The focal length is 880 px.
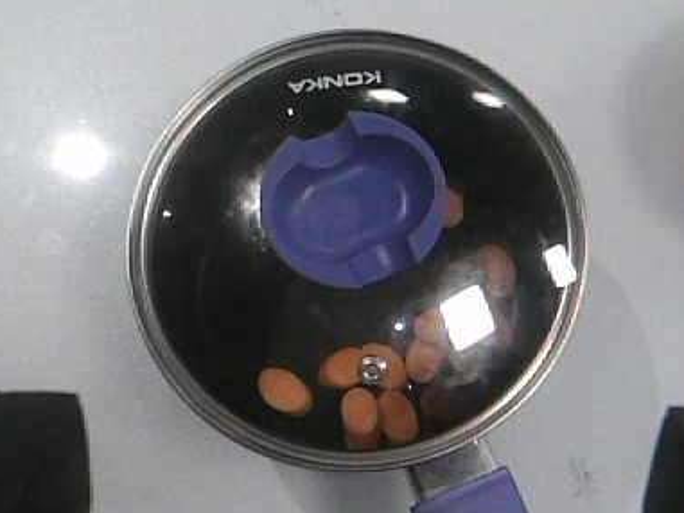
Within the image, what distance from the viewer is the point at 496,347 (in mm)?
317

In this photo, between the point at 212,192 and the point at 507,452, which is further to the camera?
the point at 507,452

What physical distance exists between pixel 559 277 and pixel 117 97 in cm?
24.9

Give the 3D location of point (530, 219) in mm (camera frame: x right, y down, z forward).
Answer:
(71, -14, 328)

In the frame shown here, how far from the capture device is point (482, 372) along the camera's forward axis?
12.40 inches

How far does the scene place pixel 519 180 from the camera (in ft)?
1.092

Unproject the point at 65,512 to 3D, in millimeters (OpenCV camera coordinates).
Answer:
(-31, 28, 99)

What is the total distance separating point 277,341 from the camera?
0.323 metres

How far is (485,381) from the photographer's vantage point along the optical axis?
315 millimetres

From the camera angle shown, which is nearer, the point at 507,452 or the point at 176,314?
the point at 176,314

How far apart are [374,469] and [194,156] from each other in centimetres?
13.7

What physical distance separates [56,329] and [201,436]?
0.286 feet

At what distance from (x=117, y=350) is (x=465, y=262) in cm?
18.3

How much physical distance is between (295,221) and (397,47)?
3.98 inches

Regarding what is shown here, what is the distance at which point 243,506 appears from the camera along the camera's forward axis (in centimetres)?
39.5

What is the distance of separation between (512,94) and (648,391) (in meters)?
0.153

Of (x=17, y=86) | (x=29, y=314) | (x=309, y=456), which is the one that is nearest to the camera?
(x=309, y=456)

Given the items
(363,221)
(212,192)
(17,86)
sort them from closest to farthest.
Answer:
(363,221) < (212,192) < (17,86)

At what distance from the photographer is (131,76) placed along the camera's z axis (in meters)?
0.452

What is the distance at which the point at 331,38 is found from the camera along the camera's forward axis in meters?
0.357

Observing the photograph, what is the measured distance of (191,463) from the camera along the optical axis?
402mm

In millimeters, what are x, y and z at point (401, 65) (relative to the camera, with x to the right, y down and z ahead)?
(23, -75, 347)
